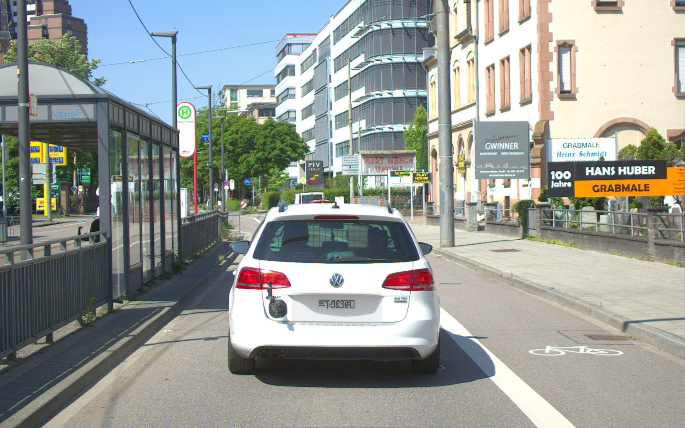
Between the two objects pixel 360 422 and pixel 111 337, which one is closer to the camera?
pixel 360 422

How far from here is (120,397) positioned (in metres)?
9.24

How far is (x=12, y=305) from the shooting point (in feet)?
32.9

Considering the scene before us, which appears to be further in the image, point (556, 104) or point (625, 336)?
point (556, 104)

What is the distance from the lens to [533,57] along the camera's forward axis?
165 ft

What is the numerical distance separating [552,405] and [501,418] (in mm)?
617

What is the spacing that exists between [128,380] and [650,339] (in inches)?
227

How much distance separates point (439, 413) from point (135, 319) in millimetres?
6252

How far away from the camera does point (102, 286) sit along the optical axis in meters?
13.9

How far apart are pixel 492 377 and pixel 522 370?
1.76 feet

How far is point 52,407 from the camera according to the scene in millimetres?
8252

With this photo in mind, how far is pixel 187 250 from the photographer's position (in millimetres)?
22132

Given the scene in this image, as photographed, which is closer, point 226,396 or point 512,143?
point 226,396

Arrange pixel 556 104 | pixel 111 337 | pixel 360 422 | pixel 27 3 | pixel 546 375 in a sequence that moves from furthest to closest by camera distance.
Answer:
pixel 556 104 > pixel 111 337 > pixel 27 3 > pixel 546 375 > pixel 360 422

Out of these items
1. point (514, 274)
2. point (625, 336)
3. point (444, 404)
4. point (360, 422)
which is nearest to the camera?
point (360, 422)

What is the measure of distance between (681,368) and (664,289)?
7137mm

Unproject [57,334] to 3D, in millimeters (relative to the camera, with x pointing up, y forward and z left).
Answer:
(-1160, 11474, 2655)

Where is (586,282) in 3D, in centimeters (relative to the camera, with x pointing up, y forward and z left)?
(-115, 1958, -394)

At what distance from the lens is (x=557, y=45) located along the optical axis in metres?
47.0

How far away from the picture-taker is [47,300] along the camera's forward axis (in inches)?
442

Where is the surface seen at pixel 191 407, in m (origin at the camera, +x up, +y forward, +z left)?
(-1.41, 8.78, 1.07)

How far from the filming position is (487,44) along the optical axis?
5939 cm

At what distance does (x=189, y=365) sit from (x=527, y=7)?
4202cm
